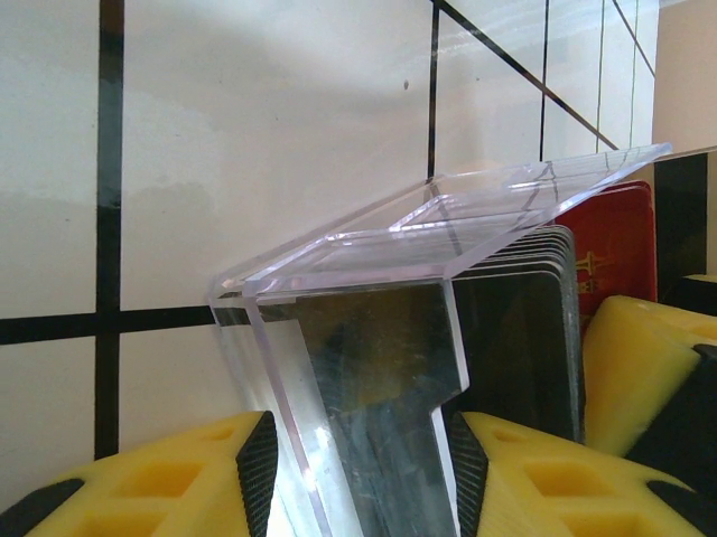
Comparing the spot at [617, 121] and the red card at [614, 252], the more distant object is the spot at [617, 121].
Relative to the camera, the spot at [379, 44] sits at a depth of 12.7 centimeters.
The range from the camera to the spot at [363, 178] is 12.5 centimeters.
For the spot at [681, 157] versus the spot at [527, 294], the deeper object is the spot at [681, 157].
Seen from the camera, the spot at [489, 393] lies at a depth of 8.6 centimeters.
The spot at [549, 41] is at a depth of 22.5 centimeters.
